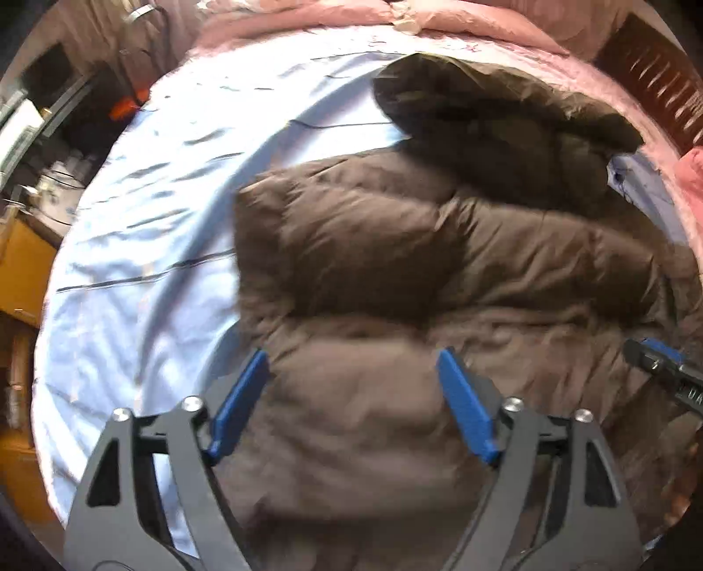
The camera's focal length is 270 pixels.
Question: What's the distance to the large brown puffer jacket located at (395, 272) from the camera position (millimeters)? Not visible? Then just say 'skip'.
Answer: About 157 mm from the camera.

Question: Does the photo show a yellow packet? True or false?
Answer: False

